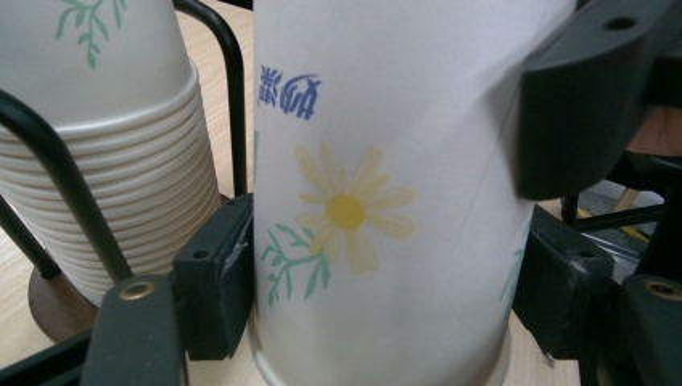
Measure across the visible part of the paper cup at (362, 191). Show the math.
Physical span ~ 4.0 cm
Edge pixels: (257, 190), (516, 194)
Span in pixels = sqrt((516 - 257)**2 + (194 - 190)**2) = 259 px
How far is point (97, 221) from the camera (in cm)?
10.1
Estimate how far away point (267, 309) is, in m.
0.064
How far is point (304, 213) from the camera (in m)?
0.052
